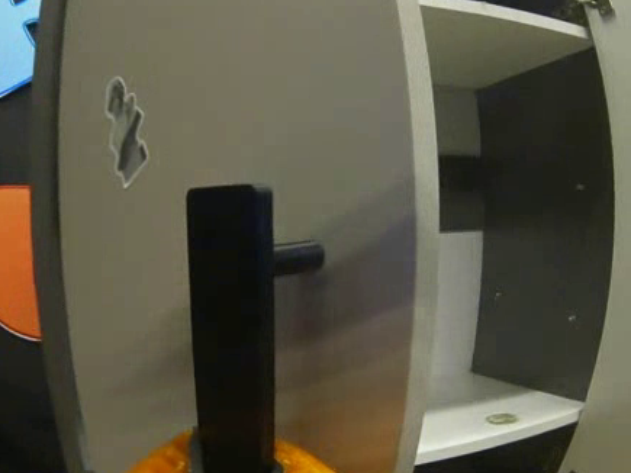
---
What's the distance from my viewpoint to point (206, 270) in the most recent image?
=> roughly 10.8 centimeters
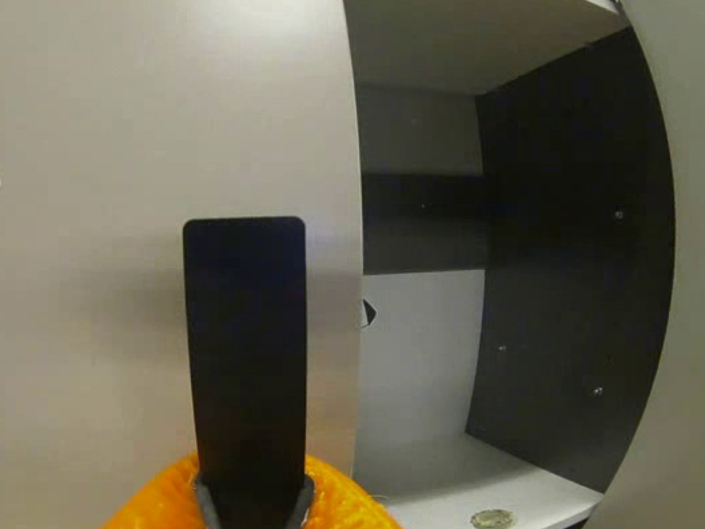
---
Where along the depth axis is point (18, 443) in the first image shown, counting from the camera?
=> roughly 46.7 centimeters
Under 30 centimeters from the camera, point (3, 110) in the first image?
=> no
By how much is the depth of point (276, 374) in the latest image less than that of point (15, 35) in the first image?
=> 33.4 centimeters
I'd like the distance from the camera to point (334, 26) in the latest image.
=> roughly 15.1 centimeters
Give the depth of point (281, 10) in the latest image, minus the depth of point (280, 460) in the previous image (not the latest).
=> 2.8 centimeters
